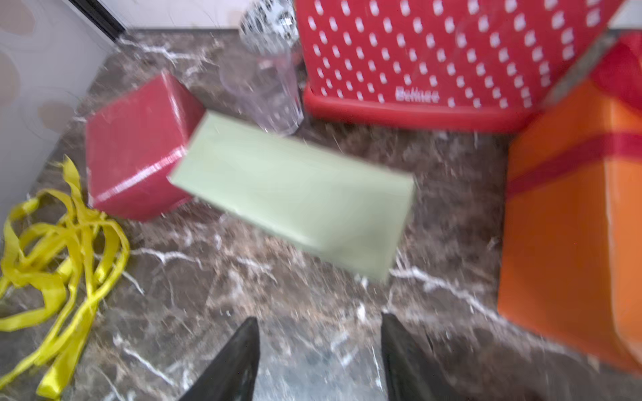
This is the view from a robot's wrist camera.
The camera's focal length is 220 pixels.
1. Is the green box at (291, 197) farther from the camera than pixel (90, 220), or is it the other way around?
Pixel (90, 220) is more distant.
2. Is pixel (110, 22) farther from the camera than pixel (282, 105), or is it the other way around?
Pixel (110, 22) is more distant.
3. Is pixel (276, 363) farther from the camera than pixel (282, 210), or is it the other way around?
Pixel (276, 363) is more distant.
4. Tell me the distance between the camera and pixel (292, 383). Measure in cm. No need to be exact.
Maybe 23 cm.
5. need distance the green box at (291, 197) to pixel (276, 363)
Measure in cm. No need to be exact.
About 19 cm apart.
